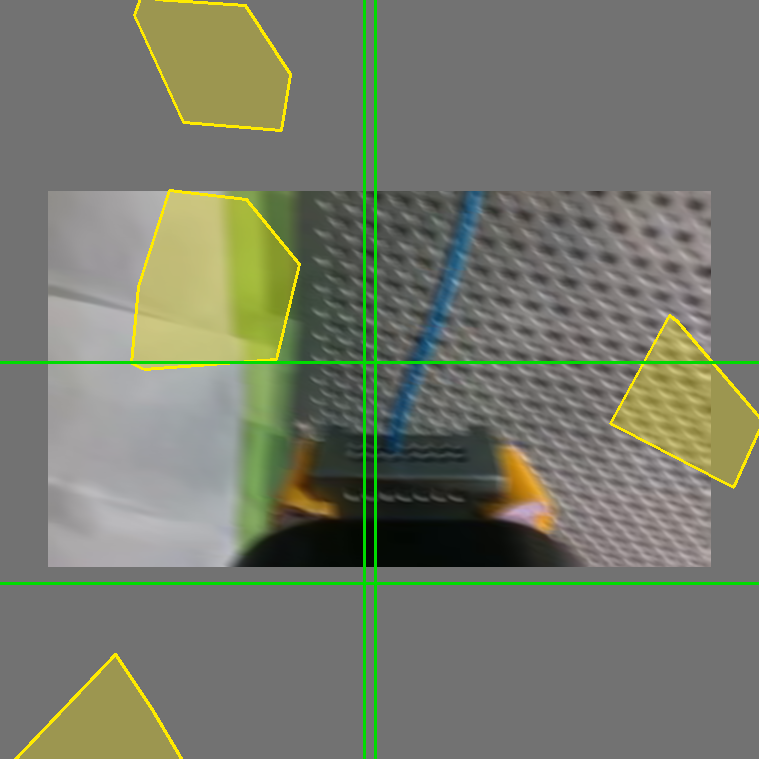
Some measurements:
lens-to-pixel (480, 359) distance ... 0.40 m
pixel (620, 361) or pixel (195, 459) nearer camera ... pixel (620, 361)
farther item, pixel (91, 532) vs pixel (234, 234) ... pixel (91, 532)
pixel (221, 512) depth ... 0.54 m
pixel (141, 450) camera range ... 0.53 m
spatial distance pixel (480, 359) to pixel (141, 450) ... 0.34 m
